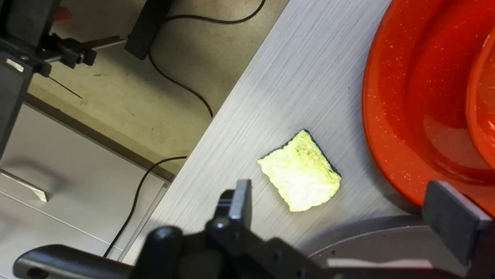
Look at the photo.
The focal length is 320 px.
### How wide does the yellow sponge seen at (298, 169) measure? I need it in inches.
2.1 inches.

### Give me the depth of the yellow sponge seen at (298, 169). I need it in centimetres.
27.7 centimetres.

